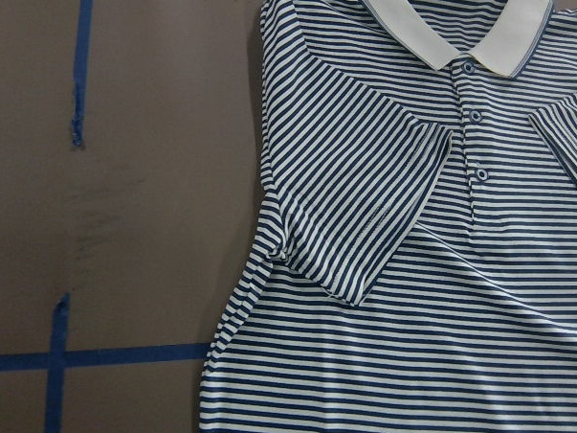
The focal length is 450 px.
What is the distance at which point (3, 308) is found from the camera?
0.288 m

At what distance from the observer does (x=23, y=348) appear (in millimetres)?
283

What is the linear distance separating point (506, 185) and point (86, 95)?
33.3 cm

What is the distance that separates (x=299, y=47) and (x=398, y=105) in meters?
0.094

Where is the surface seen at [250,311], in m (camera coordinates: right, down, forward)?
(-0.026, 0.065, 0.302)

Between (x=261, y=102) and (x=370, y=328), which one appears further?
(x=261, y=102)

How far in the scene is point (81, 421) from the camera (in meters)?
0.274

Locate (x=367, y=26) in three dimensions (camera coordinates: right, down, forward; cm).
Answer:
(6.9, -16.6, 38.7)

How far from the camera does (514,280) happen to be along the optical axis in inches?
12.95

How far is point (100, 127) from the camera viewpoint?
33.2 cm

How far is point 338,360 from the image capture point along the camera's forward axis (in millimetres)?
299

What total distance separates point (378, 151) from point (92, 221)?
21.7 centimetres

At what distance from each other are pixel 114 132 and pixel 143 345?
0.156 m

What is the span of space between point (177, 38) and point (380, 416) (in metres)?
0.322

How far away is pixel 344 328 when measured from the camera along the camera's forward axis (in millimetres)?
307

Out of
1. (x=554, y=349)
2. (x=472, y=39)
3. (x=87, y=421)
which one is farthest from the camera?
(x=472, y=39)

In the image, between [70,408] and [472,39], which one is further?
[472,39]

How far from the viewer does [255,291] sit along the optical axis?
0.296 m

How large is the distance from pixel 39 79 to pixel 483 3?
0.389m

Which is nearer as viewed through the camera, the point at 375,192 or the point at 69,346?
the point at 69,346

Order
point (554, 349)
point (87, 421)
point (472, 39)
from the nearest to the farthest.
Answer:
point (87, 421), point (554, 349), point (472, 39)

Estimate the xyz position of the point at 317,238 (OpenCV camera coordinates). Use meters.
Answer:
(0.021, 0.015, 0.318)

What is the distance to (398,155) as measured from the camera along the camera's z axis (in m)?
0.350
